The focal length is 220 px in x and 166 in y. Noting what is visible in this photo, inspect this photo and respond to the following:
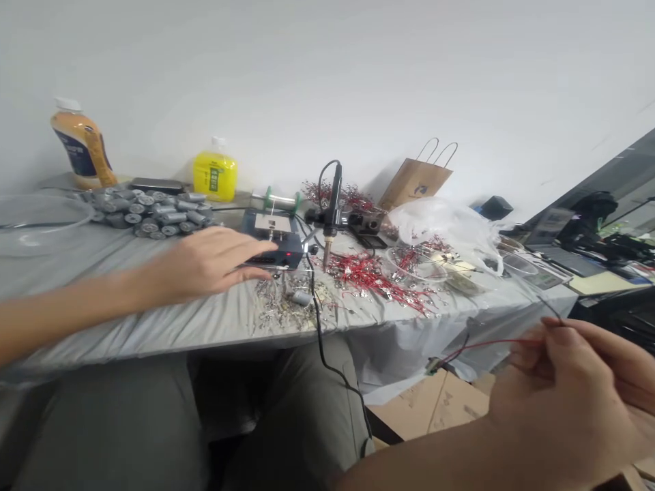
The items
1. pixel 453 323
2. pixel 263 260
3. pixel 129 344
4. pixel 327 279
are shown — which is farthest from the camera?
pixel 453 323

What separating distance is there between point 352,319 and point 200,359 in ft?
2.68

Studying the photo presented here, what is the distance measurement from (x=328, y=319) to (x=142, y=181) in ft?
2.13

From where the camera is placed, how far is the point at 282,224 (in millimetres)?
399

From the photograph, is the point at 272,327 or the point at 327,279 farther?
the point at 327,279

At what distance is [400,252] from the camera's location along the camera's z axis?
52.5 cm

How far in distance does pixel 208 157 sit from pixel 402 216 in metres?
0.51

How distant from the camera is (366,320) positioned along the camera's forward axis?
1.204 ft

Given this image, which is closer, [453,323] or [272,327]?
[272,327]

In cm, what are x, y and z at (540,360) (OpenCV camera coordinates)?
(16.1, 11.5, 17.0)

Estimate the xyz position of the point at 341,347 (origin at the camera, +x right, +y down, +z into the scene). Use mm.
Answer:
(28, 290, 467)

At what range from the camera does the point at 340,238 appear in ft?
1.96

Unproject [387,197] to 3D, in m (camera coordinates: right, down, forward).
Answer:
(0.210, -0.223, 0.763)

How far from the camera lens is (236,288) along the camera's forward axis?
1.131 feet

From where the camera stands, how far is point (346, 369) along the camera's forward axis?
1.380 ft

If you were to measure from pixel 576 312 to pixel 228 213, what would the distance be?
144.7 cm

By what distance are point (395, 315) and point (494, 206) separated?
959 mm

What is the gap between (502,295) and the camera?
0.58m

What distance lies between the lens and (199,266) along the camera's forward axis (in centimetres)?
20.9

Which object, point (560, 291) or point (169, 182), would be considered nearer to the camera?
point (169, 182)

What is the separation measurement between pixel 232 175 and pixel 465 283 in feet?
2.23

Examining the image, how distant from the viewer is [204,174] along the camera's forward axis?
525mm

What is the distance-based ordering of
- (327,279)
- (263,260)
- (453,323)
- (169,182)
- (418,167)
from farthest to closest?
(418,167) > (169,182) > (453,323) > (327,279) > (263,260)
